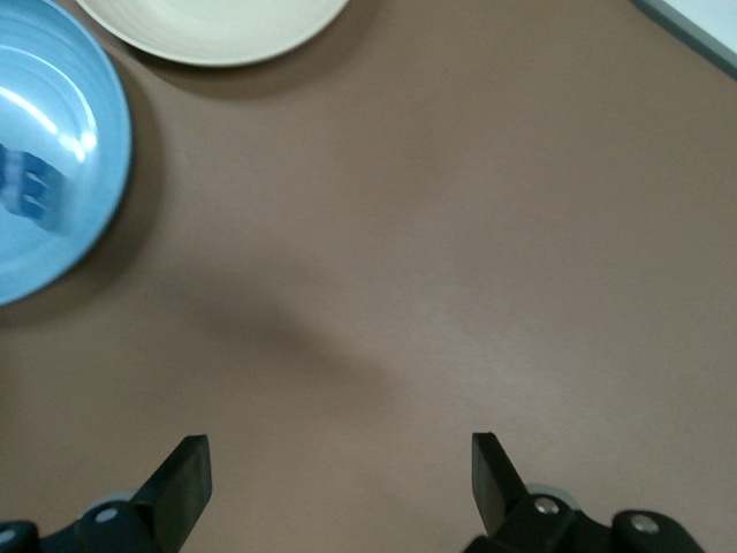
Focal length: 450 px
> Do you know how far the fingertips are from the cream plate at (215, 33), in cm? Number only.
26.7
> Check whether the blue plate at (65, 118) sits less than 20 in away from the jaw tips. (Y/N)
Y
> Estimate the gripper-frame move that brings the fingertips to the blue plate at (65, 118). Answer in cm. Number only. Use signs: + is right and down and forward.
[-18.0, -14.6, 13.3]
